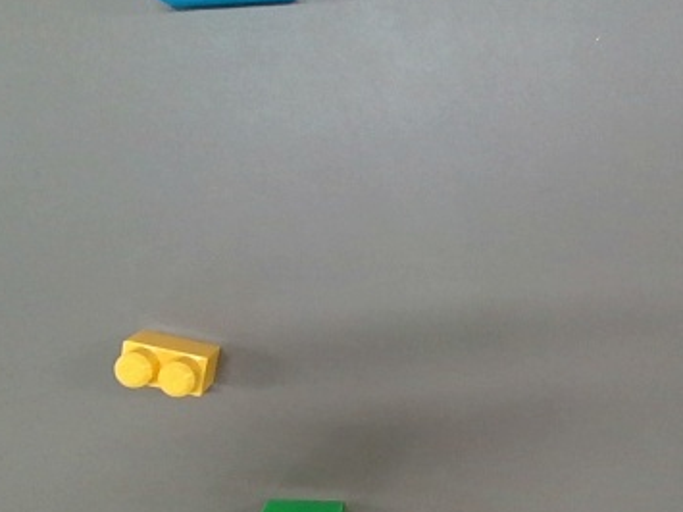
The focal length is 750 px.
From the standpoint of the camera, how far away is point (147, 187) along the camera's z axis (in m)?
0.595

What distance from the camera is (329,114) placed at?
0.575m

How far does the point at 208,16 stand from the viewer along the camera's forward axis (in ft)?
1.888

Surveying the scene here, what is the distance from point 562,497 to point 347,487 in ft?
0.582

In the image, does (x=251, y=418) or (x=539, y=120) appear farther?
(x=251, y=418)

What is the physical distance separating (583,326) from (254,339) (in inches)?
10.27

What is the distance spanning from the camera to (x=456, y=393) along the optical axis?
0.590 m

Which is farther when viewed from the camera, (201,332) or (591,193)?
(201,332)

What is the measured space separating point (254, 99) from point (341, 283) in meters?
0.155

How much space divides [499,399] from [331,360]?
13.8cm

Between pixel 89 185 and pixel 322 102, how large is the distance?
0.189m

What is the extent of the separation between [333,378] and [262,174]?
0.169m

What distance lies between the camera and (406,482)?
602mm

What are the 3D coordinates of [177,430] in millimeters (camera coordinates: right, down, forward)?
(-129, 140, 615)

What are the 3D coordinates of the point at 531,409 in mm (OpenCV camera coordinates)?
(154, 124, 586)

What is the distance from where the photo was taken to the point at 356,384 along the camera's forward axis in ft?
1.958

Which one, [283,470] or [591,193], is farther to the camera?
[283,470]

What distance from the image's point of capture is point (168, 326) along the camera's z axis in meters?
0.606

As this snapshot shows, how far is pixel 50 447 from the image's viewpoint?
62.6 cm

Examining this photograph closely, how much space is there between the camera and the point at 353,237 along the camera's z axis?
1.916 ft

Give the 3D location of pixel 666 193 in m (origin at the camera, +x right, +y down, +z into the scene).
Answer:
(0.254, -0.049, 0.556)
